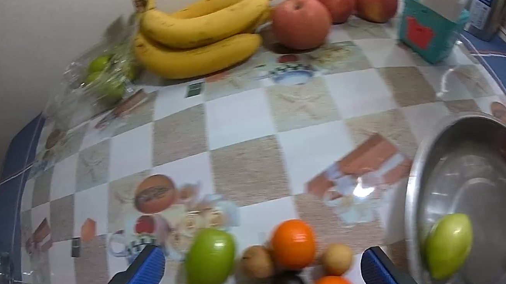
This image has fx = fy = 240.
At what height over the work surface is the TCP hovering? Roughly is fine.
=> The drop is 57 millimetres.
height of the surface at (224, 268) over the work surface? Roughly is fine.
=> Its height is 25 millimetres.
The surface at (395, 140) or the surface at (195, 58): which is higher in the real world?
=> The surface at (195, 58) is higher.
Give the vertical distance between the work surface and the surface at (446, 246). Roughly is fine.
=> Its height is 32 millimetres.
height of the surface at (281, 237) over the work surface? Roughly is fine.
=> Its height is 30 millimetres.
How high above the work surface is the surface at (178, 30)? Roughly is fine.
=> It's 61 millimetres up.
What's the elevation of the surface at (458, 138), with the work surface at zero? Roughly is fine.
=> It's 16 millimetres up.
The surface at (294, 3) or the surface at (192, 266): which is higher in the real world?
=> The surface at (294, 3) is higher.
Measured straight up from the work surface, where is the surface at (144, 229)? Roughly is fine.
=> It's 0 millimetres up.
